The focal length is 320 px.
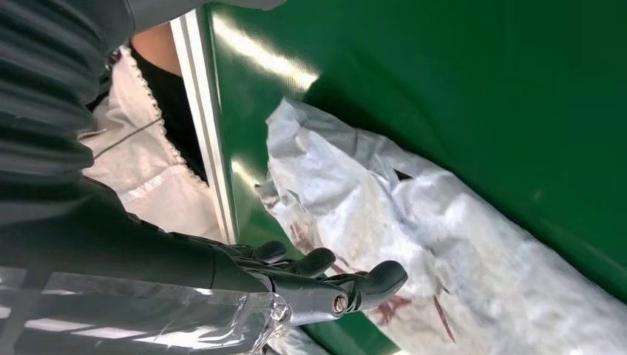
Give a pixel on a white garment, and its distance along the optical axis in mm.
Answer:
[140, 170], 765 mm

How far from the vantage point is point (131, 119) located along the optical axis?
75.1cm

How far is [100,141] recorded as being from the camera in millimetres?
705

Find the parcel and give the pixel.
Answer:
(444,222)

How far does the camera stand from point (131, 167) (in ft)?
2.459
